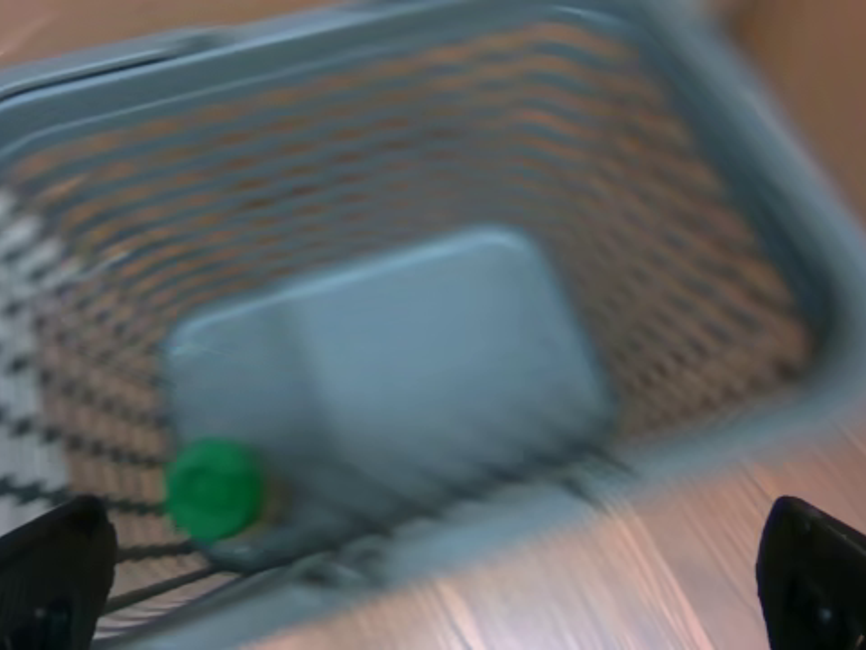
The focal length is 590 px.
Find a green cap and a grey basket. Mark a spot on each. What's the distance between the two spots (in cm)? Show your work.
Green cap: pixel (217, 486), depth ≈ 38.5 cm
Grey basket: pixel (372, 38), depth ≈ 34.0 cm
Offset in the image plane ≈ 29.2 cm
Depth offset = 38.5 − 34.0 = 4.5 cm
Straight-line distance = √(offset in the image plane² + depth offset²) = √(29.2² + 4.5²) = 29.5 cm
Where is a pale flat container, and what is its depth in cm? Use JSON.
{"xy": [390, 369], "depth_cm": 50.6}
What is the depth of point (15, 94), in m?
0.304
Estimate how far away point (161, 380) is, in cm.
48.4
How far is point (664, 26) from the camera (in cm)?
32.9
